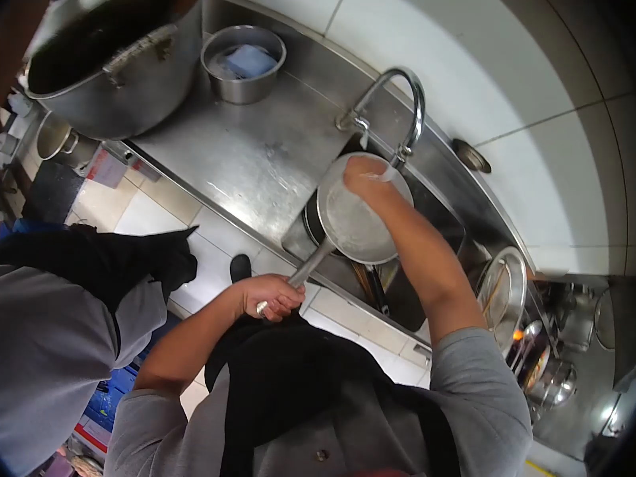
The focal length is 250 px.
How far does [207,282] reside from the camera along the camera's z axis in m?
1.202

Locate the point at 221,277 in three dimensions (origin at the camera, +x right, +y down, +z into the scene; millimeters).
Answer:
(-517, 211, 1238)

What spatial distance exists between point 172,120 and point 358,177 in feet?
1.405

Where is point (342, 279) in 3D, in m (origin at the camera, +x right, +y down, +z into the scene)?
(0.084, 0.139, 0.825)

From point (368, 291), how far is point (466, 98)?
0.640 m

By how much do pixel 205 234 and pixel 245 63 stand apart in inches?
39.79

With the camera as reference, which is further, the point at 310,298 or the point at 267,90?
the point at 310,298

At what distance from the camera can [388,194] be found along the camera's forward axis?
0.399 metres

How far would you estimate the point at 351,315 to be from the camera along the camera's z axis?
1.476 meters

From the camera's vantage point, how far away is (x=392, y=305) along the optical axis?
1034 millimetres

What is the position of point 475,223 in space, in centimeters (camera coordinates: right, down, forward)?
(49.0, -4.3, 64.4)

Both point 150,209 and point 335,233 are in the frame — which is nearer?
point 335,233

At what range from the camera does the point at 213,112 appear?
0.470 metres

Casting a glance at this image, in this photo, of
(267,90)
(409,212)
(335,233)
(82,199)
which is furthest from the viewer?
(82,199)

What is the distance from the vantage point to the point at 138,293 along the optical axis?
36.8cm

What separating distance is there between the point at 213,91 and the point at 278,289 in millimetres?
475

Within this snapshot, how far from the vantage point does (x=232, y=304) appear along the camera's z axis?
40.6 centimetres

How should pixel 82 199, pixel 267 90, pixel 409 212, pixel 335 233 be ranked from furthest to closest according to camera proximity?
pixel 82 199
pixel 335 233
pixel 267 90
pixel 409 212

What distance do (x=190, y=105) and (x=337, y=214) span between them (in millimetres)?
467

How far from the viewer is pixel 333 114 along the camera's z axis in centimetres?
54.8

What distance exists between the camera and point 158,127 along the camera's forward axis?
422 millimetres

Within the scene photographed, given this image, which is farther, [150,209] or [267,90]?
[150,209]

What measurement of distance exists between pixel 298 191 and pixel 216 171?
0.183 metres
